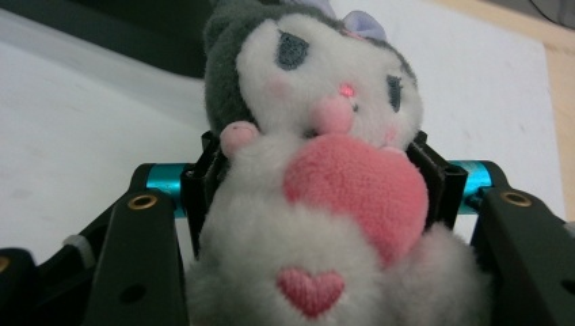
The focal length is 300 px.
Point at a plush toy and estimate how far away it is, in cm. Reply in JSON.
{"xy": [319, 169], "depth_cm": 6.3}
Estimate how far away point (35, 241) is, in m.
0.12
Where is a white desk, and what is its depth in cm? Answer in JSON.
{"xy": [73, 114], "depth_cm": 15.5}
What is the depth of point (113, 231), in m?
0.06
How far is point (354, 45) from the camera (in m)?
0.09
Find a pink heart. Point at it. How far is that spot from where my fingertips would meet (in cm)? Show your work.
Where the fingertips would meet: pixel (310, 180), depth ≈ 11.2 cm
Pink heart: pixel (355, 194), depth ≈ 6.1 cm
Forward = object depth - fingertip depth = 6.1 - 11.2 = -5.1 cm
Right of the fingertips ≈ 0.5 cm
Down from the fingertips ≈ 0.0 cm
Straight-line distance = sqrt(forward^2 + right^2 + down^2) = sqrt((-5.1)^2 + 0.5^2 + 0.0^2) = 5.1 cm
